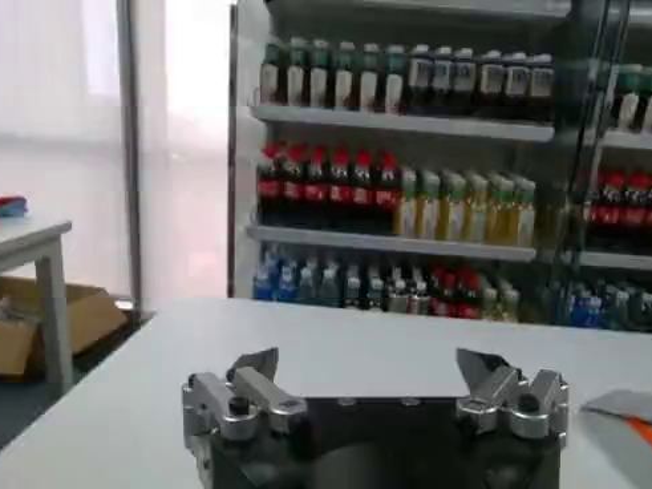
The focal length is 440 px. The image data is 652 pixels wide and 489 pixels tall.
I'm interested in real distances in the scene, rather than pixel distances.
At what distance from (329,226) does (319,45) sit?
530 millimetres

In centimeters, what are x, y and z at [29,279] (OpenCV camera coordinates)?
(-137.3, 16.4, 207.4)

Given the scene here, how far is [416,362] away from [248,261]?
0.96 m

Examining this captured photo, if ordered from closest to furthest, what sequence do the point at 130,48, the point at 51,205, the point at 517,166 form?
the point at 517,166 → the point at 130,48 → the point at 51,205

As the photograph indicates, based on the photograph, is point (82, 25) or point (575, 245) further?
point (82, 25)

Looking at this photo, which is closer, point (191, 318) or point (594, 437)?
point (594, 437)

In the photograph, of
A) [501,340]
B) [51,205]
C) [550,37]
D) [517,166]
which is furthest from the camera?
[51,205]

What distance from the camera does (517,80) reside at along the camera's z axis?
1.27 meters

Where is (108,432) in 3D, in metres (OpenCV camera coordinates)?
(-0.171, 0.148, 0.348)

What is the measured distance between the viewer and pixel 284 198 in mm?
1354

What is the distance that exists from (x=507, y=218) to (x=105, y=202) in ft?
5.68

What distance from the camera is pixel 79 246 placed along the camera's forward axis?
2.11 metres

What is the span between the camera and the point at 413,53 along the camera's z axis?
4.194 ft

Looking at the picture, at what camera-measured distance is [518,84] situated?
1.27 m

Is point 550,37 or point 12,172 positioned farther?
point 12,172

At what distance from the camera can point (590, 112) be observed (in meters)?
1.10

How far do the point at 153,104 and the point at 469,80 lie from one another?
1.35 m

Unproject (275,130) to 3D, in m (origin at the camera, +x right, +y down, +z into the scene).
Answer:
(-0.184, -0.416, 1.622)

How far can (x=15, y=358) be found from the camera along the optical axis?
165.0 centimetres

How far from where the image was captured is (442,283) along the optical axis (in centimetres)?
137.6

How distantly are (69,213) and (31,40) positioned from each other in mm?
742

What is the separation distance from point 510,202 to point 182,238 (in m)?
1.44

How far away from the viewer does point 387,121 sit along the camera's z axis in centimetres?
127.0
